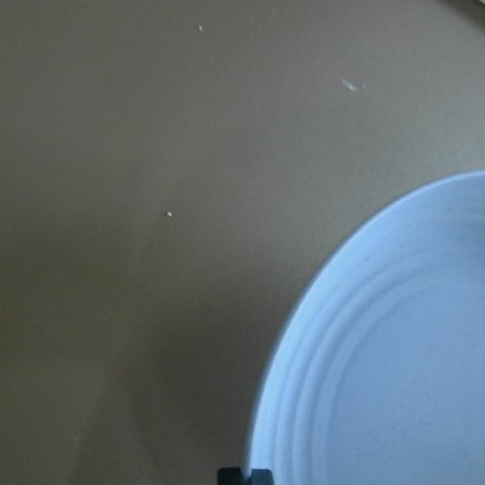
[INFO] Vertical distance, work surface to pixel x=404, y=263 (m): 0.059
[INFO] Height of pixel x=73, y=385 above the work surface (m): 0.000
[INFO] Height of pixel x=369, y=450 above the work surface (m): 0.050
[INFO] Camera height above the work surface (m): 0.211
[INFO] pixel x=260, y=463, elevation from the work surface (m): 0.056
